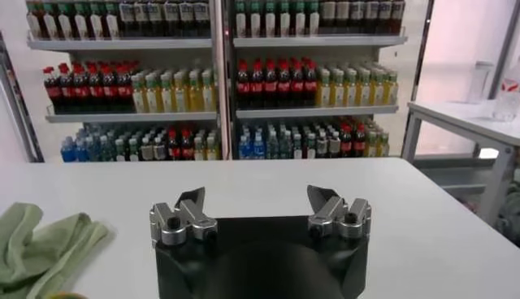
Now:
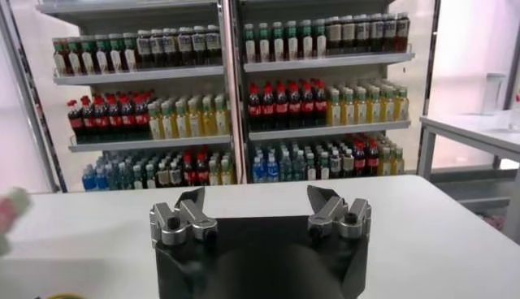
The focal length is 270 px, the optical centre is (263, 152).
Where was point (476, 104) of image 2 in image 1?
[462, 92]
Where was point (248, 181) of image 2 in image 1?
[234, 159]
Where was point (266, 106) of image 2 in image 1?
[254, 84]
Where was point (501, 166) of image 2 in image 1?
[481, 156]
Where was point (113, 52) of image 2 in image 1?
[93, 17]
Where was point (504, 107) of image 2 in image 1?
[489, 96]
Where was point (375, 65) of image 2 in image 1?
[367, 47]
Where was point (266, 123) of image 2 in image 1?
[254, 102]
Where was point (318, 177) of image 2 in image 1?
[304, 158]
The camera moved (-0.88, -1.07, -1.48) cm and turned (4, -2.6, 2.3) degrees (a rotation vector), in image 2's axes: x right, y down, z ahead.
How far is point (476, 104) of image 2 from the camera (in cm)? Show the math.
Match in image 1: (462, 92)
Lens distortion: small
Without the rotation = (462, 92) rotated by (-4, 2.6, -2.3) degrees = (476, 101)
Disparity in y = 101 − 104 = -3 px, too small to triangulate
Depth ≈ 209.5 cm
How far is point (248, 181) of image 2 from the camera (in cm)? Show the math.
Match in image 1: (234, 159)
Lens distortion: small
Without the rotation = (234, 159) rotated by (-4, 2.6, -2.3) degrees = (247, 179)
Disparity in y = 179 − 181 = -2 px, too small to triangulate
Depth ≈ 150.5 cm
